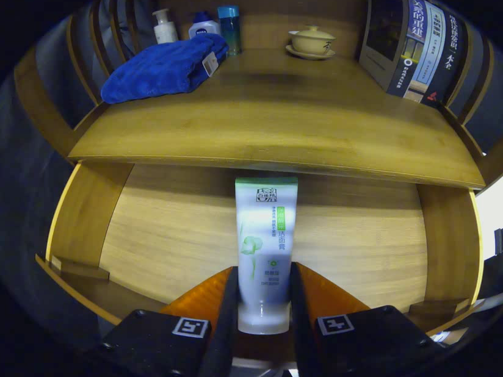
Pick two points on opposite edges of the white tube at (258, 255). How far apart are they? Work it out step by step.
Physical size ≈ 3.3 cm
Edges: (239, 256), (291, 255)
Apparent size = √((291 − 239)² + (256 − 255)²) = 52 px
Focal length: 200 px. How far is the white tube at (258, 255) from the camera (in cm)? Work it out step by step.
Depth = focal length × physical size / apparent size = 200 × 3.3 / 52 = 12.7 cm
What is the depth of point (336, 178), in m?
0.295
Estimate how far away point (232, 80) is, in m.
0.232
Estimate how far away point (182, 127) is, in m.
0.178
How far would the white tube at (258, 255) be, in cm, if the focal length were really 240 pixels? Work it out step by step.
Depth = focal length × physical size / apparent size = 240 × 3.3 / 52 = 15.2 cm
